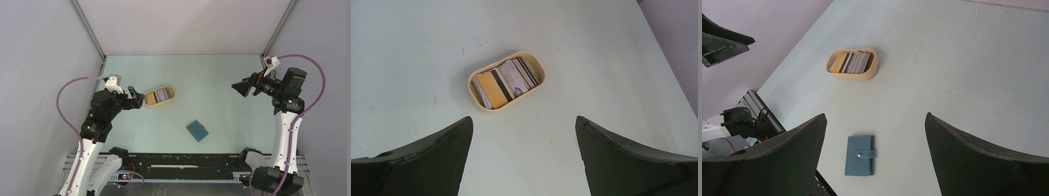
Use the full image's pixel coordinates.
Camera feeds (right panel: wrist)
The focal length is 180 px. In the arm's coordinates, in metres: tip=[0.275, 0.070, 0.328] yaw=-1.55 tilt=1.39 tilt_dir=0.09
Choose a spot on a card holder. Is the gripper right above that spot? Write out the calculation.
Card holder: at (860, 155)
Going straight down, the gripper lands at: (926, 163)
Error right in the picture ≈ -0.164 m
Error up in the picture ≈ 0.026 m
Picture right, in the arm's axes = (cos(yaw), sin(yaw)) = (cos(-1.55), sin(-1.55)) = (0.021, -1.000)
Picture up, in the arm's axes = (-sin(yaw), cos(yaw)) = (1.000, 0.021)
Move = error right × picture right + error up × picture up = -0.164 × (0.021, -1.000) + 0.026 × (1.000, 0.021) = (0.023, 0.165) m
Target = tip + move = (0.275, 0.070) + (0.023, 0.165) = (0.298, 0.235) m
Distance to move = √(0.023² + 0.165²) = 0.167 m
Lined up (within 0.02 m)? 0.167 ≥ 0.02, so no
